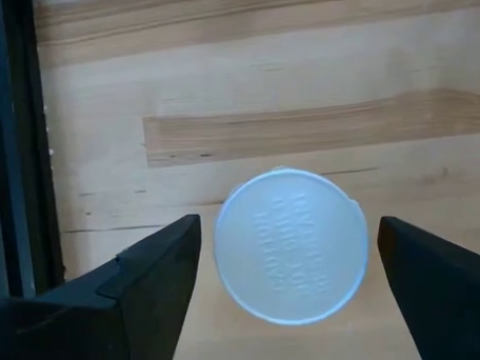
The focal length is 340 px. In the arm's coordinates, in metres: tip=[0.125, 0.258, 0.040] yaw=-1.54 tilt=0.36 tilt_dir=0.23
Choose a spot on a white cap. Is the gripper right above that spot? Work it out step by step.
White cap: at (290, 232)
Spot straight below the gripper: (297, 233)
Error right in the picture: about -0.003 m
Error up in the picture: about 0.002 m
Picture right, in the arm's axes = (cos(yaw), sin(yaw)) = (cos(-1.54), sin(-1.54)) = (0.031, -1.000)
Picture up, in the arm's axes = (-sin(yaw), cos(yaw)) = (1.000, 0.031)
Move = error right * picture right + error up * picture up = -0.003 * (0.031, -1.000) + 0.002 * (1.000, 0.031) = (0.002, 0.003) m
Goal = tip + move = (0.125, 0.258) + (0.002, 0.003) = (0.127, 0.261) m
Distance to move = sqrt(0.002^2 + 0.003^2) = 0.004 m
Lined up (within 0.02 m)? 0.004 < 0.02, so yes
